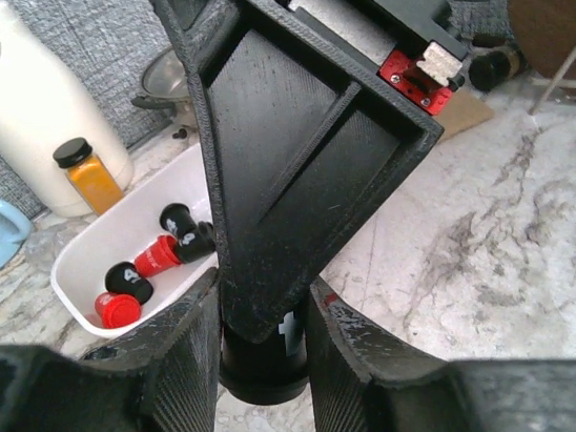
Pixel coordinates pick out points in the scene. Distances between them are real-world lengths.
Say how far the point at (549, 37) is from the point at (42, 325).
59.4 cm
The point at (342, 181) from the point at (496, 132), distance?
41.0 cm
Figure out whether the point at (399, 134) or the point at (496, 132) is nearer the camera.
The point at (399, 134)
Is the point at (42, 325) at less than 58 cm from the camera? Reply YES or NO.
YES
What depth does the camera see the point at (549, 37) at?
42.0 cm
Is the point at (342, 181) less than 20 cm from the camera? Reply YES or NO.
YES
Report the point-to-point distance between the point at (399, 134) and the point at (555, 220).
32.0 cm
Give the depth of the point at (555, 220) relative to the camera.
35.7 cm
